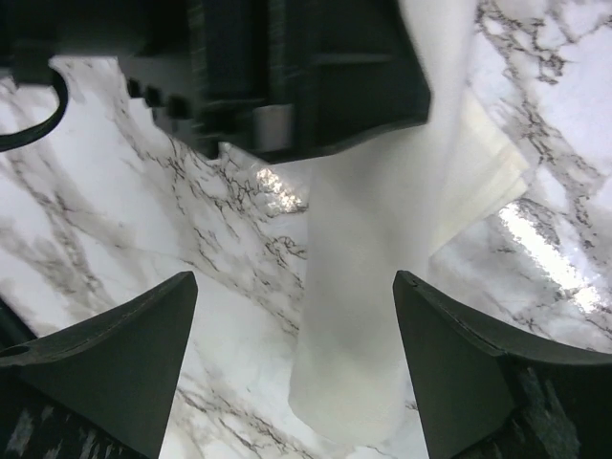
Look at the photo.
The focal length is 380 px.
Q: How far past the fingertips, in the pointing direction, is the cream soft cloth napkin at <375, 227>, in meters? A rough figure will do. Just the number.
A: 0.04
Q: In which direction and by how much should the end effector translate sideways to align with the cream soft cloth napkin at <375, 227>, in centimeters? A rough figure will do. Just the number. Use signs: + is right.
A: 4
